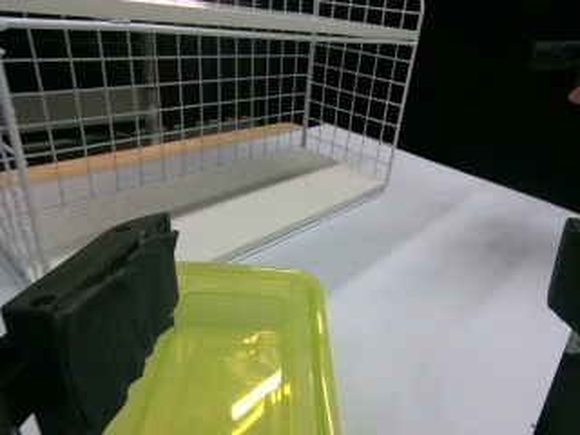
The container seen at column 251, row 361 sits 269 millimetres from the camera.
With the surface at column 142, row 299 set to zero depth, the surface at column 227, row 372 sits at 183 millimetres.
distance from the surface at column 142, row 299 to the surface at column 89, row 189 is roughly 416 millimetres
When the surface at column 546, row 22 and the surface at column 414, row 229 are compared by distance to the camera, the closer is the surface at column 414, row 229.
